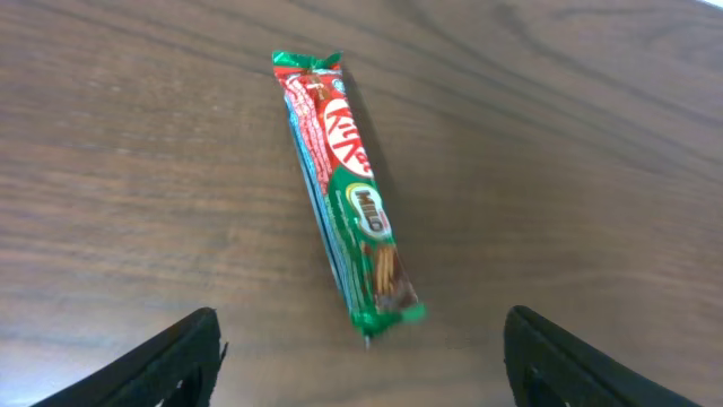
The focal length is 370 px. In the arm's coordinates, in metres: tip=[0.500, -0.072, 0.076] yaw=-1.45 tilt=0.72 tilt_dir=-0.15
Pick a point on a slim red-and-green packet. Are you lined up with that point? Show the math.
Slim red-and-green packet: pixel (369, 275)
Going straight down, the gripper lands at: (318, 320)
Gap right in the picture ~ 0.020 m
Gap up in the picture ~ 0.020 m
Picture right, in the arm's axes = (cos(yaw), sin(yaw)) = (cos(-1.45), sin(-1.45)) = (0.121, -0.993)
Picture up, in the arm's axes = (-sin(yaw), cos(yaw)) = (0.993, 0.121)
Move = gap right * picture right + gap up * picture up = 0.020 * (0.121, -0.993) + 0.020 * (0.993, 0.121) = (0.022, -0.017) m
New position = tip + move = (0.500, -0.072) + (0.022, -0.017) = (0.522, -0.089) m
Distance to move = sqrt(0.022**2 + (-0.017)**2) = 0.028 m
Lined up (within 0.02 m)? 0.028 >= 0.02, so no
